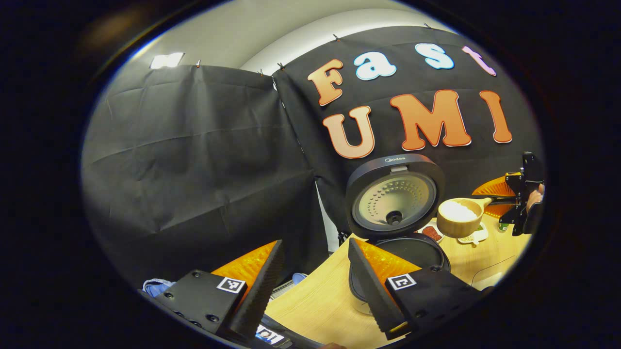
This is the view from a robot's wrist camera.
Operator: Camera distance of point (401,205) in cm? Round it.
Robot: Approximately 32 cm.
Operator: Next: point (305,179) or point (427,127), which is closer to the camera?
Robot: Point (427,127).
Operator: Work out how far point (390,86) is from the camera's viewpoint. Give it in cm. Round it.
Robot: Approximately 56 cm.
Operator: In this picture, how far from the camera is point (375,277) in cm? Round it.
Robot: Approximately 7 cm.
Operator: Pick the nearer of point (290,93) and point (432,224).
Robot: Point (432,224).
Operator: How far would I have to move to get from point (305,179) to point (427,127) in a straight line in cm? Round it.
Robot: Approximately 81 cm.
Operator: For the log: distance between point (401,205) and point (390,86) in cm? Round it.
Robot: Approximately 66 cm.
